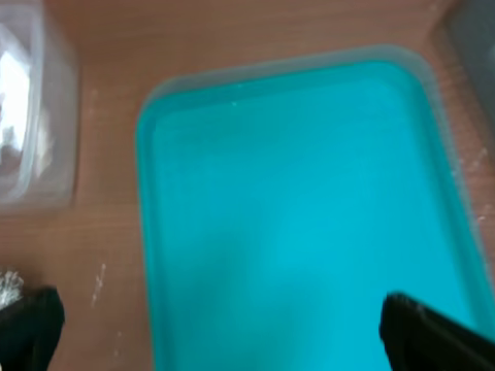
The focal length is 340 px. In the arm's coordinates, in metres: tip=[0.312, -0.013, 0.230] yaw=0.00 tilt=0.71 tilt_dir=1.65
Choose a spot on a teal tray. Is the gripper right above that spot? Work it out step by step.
Teal tray: at (305, 220)
Going straight down, the gripper lands at: (237, 281)
Error right in the image: about 0.067 m
Error up in the image: about 0.059 m
Image right, in the arm's axes = (cos(yaw), sin(yaw)) = (cos(0.00), sin(0.00)) = (1.000, 0.000)
Image up, in the arm's axes = (-sin(yaw), cos(yaw)) = (0.000, 1.000)
Move = error right * image right + error up * image up = 0.067 * (1.000, 0.000) + 0.059 * (0.000, 1.000) = (0.067, 0.059) m
New position = tip + move = (0.312, -0.013) + (0.067, 0.059) = (0.379, 0.046) m
Length of the move = sqrt(0.067^2 + 0.059^2) = 0.089 m
Lined up (within 0.02 m)? 0.089 >= 0.02, so no
